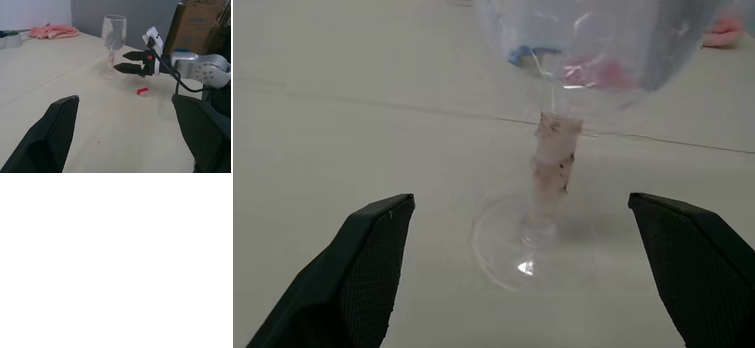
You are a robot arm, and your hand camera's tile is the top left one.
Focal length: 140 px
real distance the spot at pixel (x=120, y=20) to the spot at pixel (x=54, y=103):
32 centimetres
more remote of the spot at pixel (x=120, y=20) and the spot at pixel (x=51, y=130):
The spot at pixel (x=120, y=20)
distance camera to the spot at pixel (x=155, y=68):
34 centimetres
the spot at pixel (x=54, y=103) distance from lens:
8 centimetres
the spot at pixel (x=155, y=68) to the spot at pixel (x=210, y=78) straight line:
12 centimetres
